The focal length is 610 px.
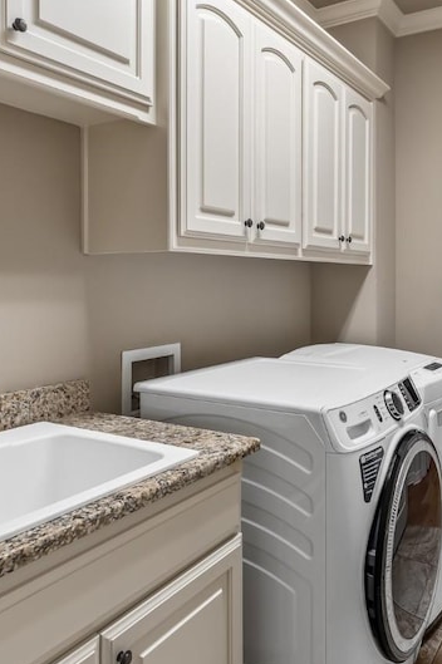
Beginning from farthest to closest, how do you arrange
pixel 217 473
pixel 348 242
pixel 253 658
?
1. pixel 348 242
2. pixel 253 658
3. pixel 217 473

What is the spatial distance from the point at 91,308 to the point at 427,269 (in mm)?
1773

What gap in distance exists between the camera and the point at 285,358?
2.32m

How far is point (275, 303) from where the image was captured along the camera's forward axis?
278 cm

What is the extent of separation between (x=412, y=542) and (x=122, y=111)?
1.44 m

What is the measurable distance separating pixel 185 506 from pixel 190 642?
0.93 feet

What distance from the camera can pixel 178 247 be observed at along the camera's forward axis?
1.67 meters

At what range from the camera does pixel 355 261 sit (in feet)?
8.70

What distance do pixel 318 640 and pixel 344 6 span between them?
256cm

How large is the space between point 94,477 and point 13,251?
2.05 ft

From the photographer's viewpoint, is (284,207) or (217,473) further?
(284,207)

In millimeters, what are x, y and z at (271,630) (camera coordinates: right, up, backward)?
(136, -758, -1624)

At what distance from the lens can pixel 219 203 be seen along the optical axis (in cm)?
177

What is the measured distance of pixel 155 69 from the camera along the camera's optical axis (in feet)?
5.19

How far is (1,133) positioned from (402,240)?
6.69ft

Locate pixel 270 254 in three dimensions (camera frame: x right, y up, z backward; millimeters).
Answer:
(172, 270, -2049)

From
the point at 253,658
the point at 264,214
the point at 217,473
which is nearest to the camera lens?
the point at 217,473

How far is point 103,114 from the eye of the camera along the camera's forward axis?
1632 millimetres

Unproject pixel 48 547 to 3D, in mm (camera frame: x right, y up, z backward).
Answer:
(-255, -319, -971)

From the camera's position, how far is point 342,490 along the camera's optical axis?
146 centimetres

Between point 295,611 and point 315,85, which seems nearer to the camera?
point 295,611

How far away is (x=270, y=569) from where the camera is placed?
1609mm

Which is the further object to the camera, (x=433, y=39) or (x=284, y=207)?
(x=433, y=39)
